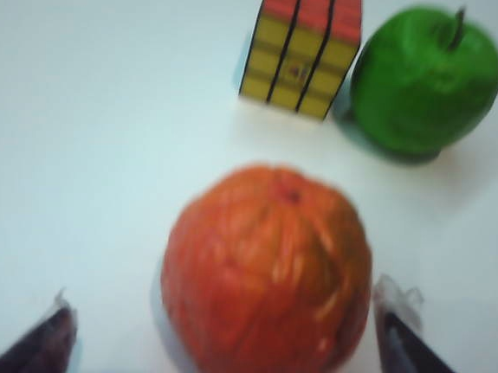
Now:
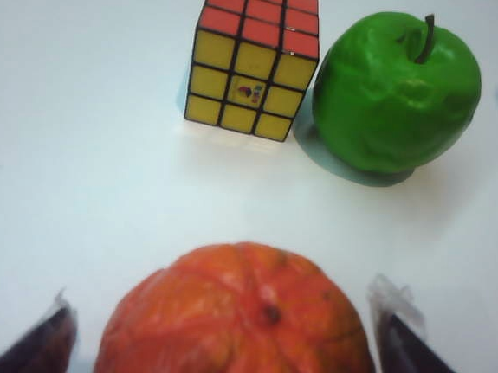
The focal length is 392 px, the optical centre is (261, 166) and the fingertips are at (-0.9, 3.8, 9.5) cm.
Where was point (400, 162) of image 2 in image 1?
[425, 142]
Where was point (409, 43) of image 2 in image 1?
[440, 34]
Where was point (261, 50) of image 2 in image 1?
[310, 36]
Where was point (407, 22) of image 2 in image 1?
[440, 17]
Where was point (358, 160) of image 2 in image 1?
[388, 139]
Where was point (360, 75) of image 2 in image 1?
[395, 61]
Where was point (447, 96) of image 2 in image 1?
[469, 81]
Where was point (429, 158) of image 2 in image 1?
[452, 140]
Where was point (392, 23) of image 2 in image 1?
[427, 17]
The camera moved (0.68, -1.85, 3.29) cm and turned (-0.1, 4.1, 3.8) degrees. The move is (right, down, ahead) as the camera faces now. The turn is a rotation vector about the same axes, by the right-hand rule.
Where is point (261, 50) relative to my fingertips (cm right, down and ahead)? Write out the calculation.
In image 1: (310, 36)
Lens distortion: small
With the camera's turn undone = (310, 36) rotated by (0.1, -4.1, -3.8) degrees = (273, 34)
Parallax in y = 34 − 50 = -16 px
Pixels from centre = 34 − 166 = -132 px
Depth = (focal length × move down − pixels from centre × move ahead) ÷ parallax = (392 × (-1.85) − (-132) × 3.29) ÷ (-16) = (-725.2 − (-434.28)) ÷ (-16) = -290.92 ÷ (-16) = 18.2 cm
Right of the camera = (x − centre x) × depth ÷ focal length = (261 − 261) × 18.2 ÷ 392 = 0.0 cm
Down from the camera = (y − centre y) × depth ÷ focal length = (50 − 166) × 18.2 ÷ 392 = -5.4 cm
Offset = (right, down, depth) − fingertips = (0.0, -5.4, 18.2) − (-0.9, 3.8, 9.5) = (0.9, -9.2, 8.7) cm
Between the fingers? no
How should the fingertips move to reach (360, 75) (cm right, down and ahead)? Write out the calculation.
In image 1: (395, 61)
Lens distortion: small
With the camera's turn undone = (395, 61) rotated by (0.1, -4.1, -3.8) degrees = (357, 55)
Parallax in y = 55 − 75 = -20 px
Pixels from centre = 55 − 166 = -111 px
Depth = (focal length × move down − pixels from centre × move ahead) ÷ parallax = (392 × (-1.85) − (-111) × 3.29) ÷ (-20) = (-725.2 − (-365.19)) ÷ (-20) = -360.01 ÷ (-20) = 18.0 cm
Right of the camera = (x − centre x) × depth ÷ focal length = (360 − 261) × 18.0 ÷ 392 = 4.5 cm
Down from the camera = (y − centre y) × depth ÷ focal length = (75 − 166) × 18.0 ÷ 392 = -4.2 cm
Offset = (right, down, depth) − fingertips = (4.5, -4.2, 18.0) − (-0.9, 3.8, 9.5) = (5.4, -8.0, 8.5) cm
Between the fingers? no
